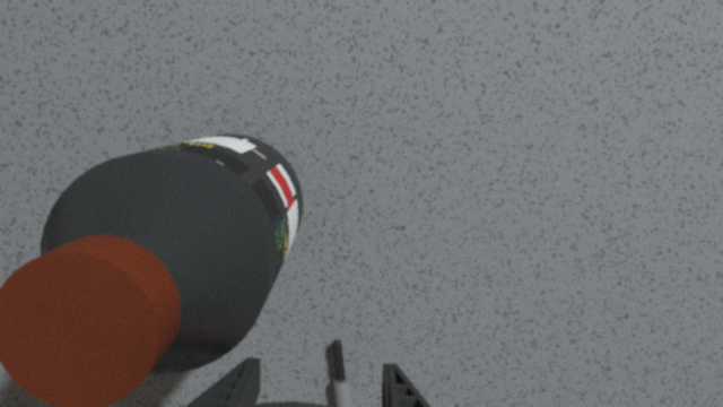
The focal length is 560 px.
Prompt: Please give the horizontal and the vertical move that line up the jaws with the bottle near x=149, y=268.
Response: left: 2.8 centimetres; up: 4.9 centimetres

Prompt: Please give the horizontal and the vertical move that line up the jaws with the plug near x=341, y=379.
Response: right: 0.3 centimetres; down: 3.6 centimetres

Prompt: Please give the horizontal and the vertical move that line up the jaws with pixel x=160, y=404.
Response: left: 7.8 centimetres; down: 5.1 centimetres

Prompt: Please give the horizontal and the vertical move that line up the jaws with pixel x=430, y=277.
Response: right: 4.1 centimetres; up: 0.7 centimetres

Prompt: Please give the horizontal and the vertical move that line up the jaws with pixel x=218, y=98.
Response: left: 4.6 centimetres; up: 8.3 centimetres

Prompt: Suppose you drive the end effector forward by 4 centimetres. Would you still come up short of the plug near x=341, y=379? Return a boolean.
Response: true

